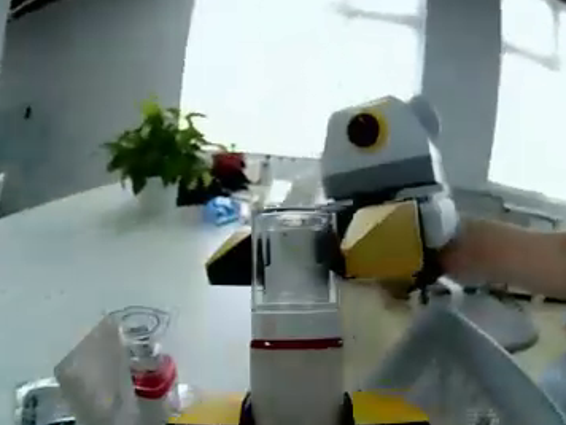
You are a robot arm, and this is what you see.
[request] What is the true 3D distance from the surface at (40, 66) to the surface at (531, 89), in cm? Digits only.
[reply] 403.5
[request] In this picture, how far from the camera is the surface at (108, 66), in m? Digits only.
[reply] 2.223
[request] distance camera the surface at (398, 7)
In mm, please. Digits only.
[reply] 2031
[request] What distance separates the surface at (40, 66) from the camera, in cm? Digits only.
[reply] 221.3
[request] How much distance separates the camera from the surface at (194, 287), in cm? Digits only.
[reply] 58.5
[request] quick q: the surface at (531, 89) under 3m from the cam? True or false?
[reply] True.
